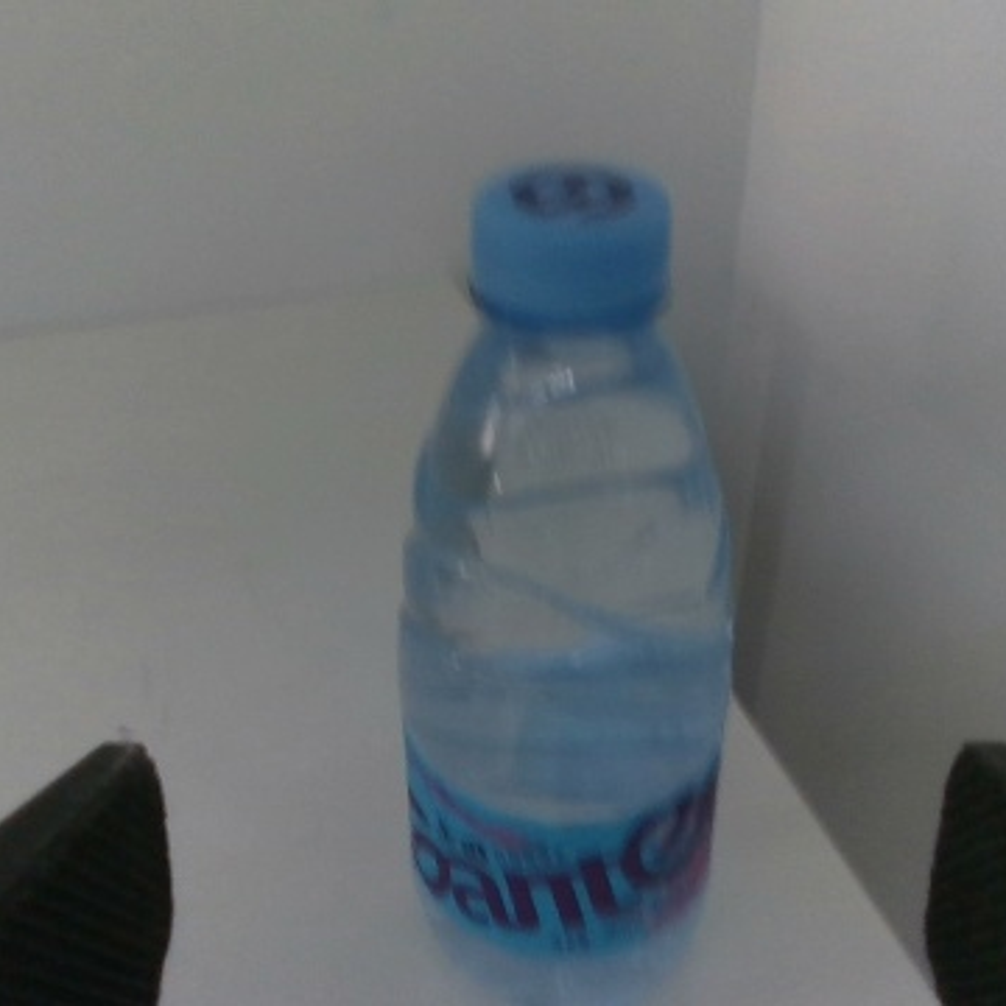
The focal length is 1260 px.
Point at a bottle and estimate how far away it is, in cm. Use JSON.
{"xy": [523, 850], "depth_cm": 23.3}
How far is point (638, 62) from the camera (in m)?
0.554
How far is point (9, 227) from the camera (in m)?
0.511
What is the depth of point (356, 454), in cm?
45.8
